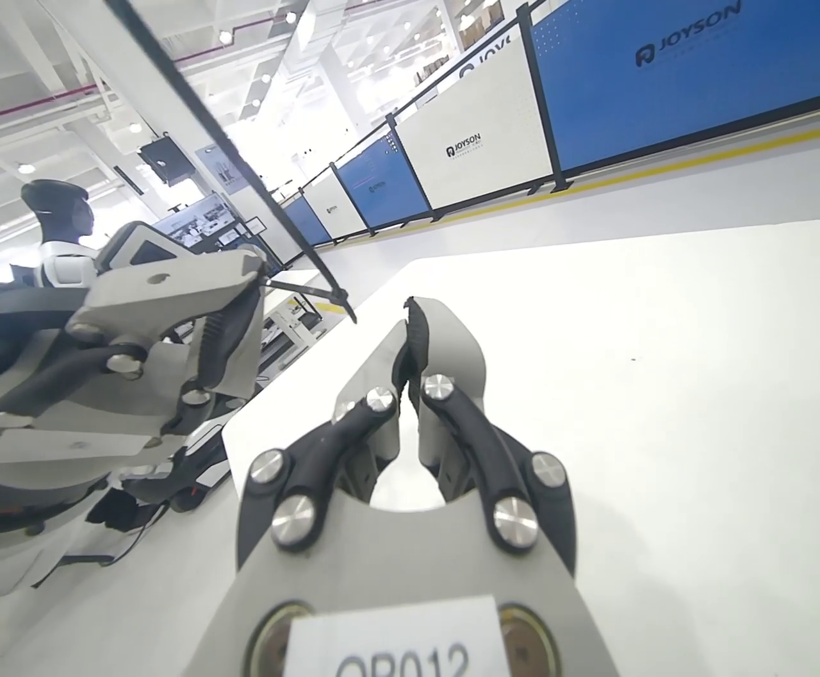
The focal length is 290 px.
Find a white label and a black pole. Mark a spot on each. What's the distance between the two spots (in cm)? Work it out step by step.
White label: at (453, 638), depth ≈ 4.3 cm
Black pole: at (337, 175), depth ≈ 361.9 cm
Gap across the image ≈ 219.9 cm
Depth gap = 361.9 - 4.3 = 357.6 cm
Total distance = sqrt(gap across the image^2 + depth gap^2) = sqrt(219.9^2 + 357.6^2) = 419.8 cm
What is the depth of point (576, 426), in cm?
24.9
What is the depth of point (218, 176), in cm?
344.1
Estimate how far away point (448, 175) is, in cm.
277.7
